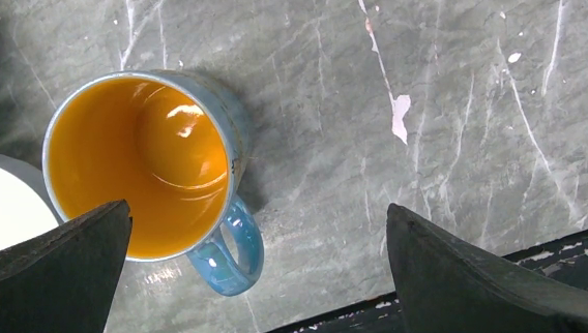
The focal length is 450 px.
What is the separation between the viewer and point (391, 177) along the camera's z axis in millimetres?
314

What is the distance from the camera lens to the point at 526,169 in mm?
316

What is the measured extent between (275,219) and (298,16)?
140mm

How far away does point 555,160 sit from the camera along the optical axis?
0.315m

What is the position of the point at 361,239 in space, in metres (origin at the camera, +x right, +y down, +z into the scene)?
(0.048, 0.052, 0.323)

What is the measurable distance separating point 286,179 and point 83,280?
0.208m

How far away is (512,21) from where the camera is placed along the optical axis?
29.5cm

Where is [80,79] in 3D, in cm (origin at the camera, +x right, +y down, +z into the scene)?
(-14.5, -5.9, 29.5)

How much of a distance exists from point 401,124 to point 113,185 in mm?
188

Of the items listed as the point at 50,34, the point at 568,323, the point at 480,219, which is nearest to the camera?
the point at 568,323

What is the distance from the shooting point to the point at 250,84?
299 millimetres

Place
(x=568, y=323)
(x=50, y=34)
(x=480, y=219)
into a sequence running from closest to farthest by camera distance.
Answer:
1. (x=568, y=323)
2. (x=50, y=34)
3. (x=480, y=219)

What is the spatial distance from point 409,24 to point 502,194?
0.136 m

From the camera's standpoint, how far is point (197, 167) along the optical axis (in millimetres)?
299

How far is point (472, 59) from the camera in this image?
29.9cm

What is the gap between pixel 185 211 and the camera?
269mm

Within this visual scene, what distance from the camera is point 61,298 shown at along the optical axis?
0.100 metres

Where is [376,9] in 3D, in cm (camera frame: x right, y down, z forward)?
(5.3, -10.2, 29.1)

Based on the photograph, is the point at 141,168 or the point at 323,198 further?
the point at 323,198

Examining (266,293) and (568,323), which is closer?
(568,323)

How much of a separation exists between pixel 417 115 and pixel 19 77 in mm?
272

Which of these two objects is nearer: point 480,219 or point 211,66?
point 211,66

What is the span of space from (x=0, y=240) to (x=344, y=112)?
23.3 cm
